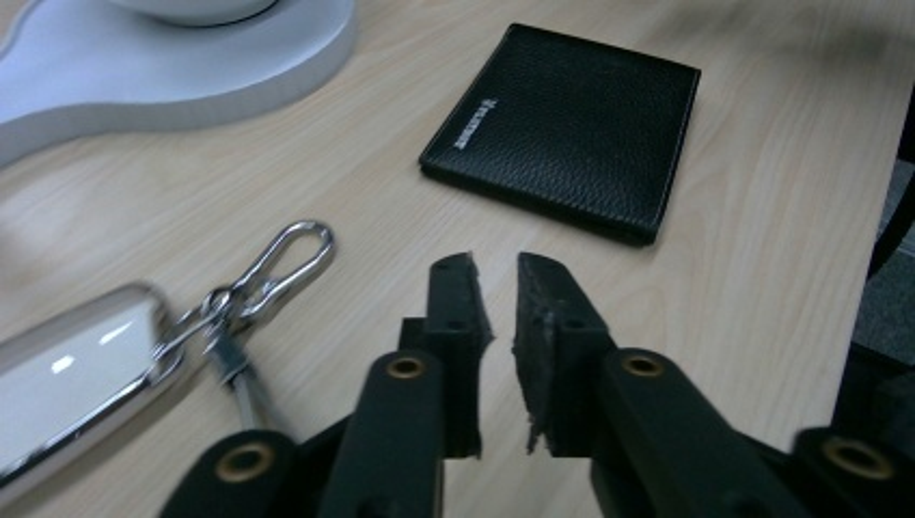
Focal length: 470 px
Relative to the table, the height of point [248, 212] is 0.0 centimeters.
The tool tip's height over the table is 4.7 centimeters.
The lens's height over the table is 14.3 centimeters.
